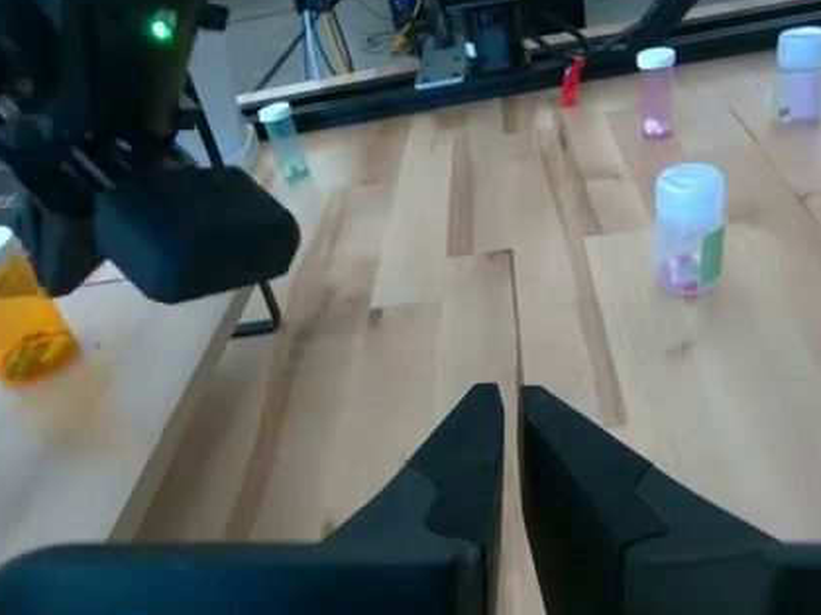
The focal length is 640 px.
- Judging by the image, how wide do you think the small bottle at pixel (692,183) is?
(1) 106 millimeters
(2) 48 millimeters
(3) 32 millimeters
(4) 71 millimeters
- (3) 32 millimeters
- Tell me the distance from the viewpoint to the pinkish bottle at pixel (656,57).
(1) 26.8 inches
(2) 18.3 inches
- (2) 18.3 inches
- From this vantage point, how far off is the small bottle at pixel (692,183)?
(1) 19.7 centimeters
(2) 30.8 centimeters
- (2) 30.8 centimeters
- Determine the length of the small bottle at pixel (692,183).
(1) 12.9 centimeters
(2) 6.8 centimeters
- (2) 6.8 centimeters
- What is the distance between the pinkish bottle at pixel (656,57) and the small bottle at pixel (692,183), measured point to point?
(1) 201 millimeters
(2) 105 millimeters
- (1) 201 millimeters
